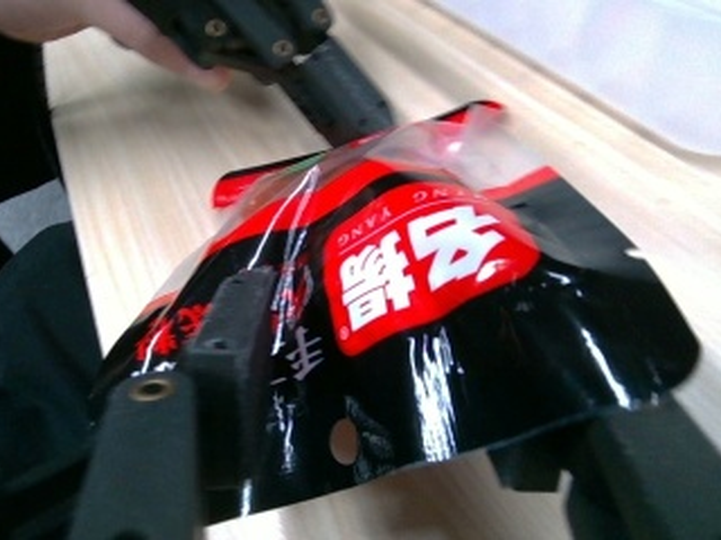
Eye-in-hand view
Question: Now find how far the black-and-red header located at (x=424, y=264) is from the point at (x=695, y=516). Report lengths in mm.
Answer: 45mm

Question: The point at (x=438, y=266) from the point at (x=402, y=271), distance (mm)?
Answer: 6mm

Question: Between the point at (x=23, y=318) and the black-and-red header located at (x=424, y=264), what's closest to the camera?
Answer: the black-and-red header located at (x=424, y=264)

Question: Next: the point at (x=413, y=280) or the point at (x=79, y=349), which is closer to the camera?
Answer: the point at (x=413, y=280)

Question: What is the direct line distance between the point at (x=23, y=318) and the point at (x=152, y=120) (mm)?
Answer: 126mm

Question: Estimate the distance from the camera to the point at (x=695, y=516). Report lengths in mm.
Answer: 51mm

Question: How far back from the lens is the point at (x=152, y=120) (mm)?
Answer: 249mm

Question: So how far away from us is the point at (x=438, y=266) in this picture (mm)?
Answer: 80mm

